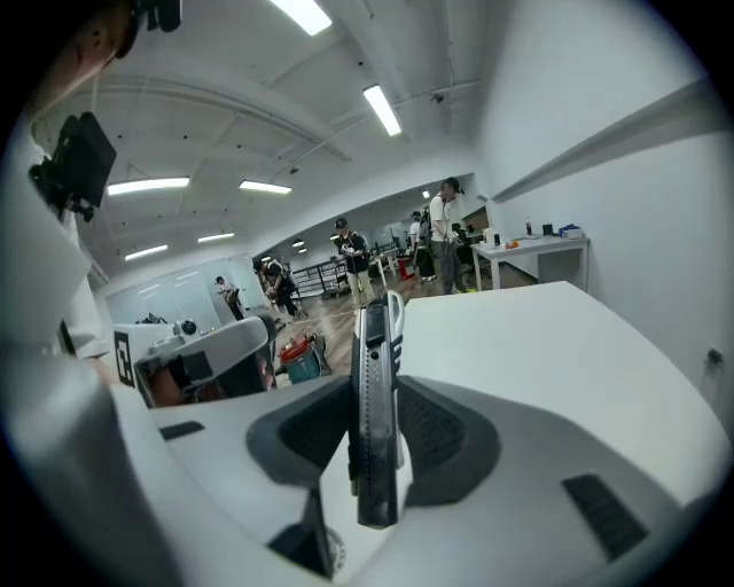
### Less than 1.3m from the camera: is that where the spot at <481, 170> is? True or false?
False

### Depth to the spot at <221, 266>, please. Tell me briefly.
From the lens, the spot at <221, 266> is about 5.16m away.

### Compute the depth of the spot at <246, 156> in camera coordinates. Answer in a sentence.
The estimated depth of the spot at <246, 156> from the camera is 2.73m.

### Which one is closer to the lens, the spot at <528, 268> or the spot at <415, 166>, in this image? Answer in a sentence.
The spot at <528, 268> and the spot at <415, 166> differ in depth, and the closer of them is the spot at <528, 268>.

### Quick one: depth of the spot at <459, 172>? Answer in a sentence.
The range from the camera to the spot at <459, 172> is 3.30m.

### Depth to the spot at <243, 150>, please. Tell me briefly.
Measured from the camera, the spot at <243, 150> is 2.52m away.

